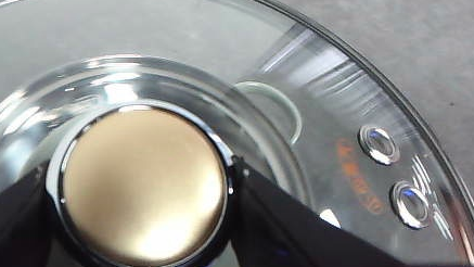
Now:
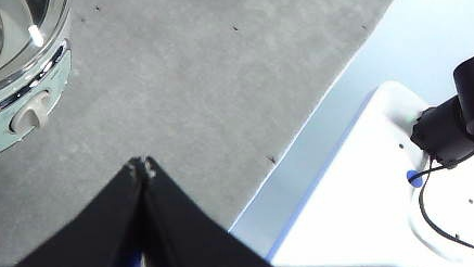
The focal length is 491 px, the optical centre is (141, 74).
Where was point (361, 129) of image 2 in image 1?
out of view
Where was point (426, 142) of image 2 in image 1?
out of view
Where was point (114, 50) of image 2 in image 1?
out of view
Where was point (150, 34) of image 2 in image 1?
hidden
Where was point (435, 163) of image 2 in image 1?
out of view
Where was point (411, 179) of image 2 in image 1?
out of view
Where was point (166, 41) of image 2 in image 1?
hidden
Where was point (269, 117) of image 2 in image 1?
out of view
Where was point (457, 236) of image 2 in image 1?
out of view
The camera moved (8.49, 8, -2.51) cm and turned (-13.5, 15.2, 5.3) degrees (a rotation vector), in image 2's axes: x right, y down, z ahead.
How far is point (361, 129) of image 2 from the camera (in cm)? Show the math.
Same point in image 1: out of view, so can't triangulate
Estimated depth ≈ 54.2 cm
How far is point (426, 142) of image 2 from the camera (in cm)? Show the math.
Same point in image 1: out of view, so can't triangulate
Estimated depth ≈ 53.4 cm
